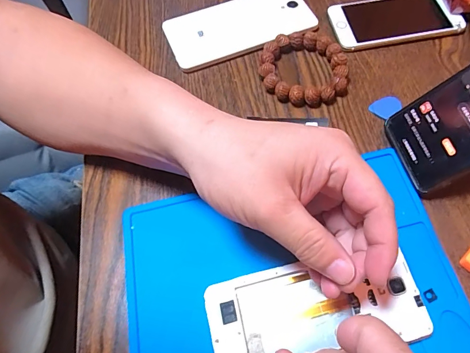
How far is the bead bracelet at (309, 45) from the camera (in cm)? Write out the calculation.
Endpoints: (258, 70), (349, 70)
True span ≈ 8.7 cm
Apparent span = 349 - 258 = 91 px
Focal length ≈ 350 px
Depth = focal length × true span / apparent span = 350 × 8.7 / 91 = 33.5 cm
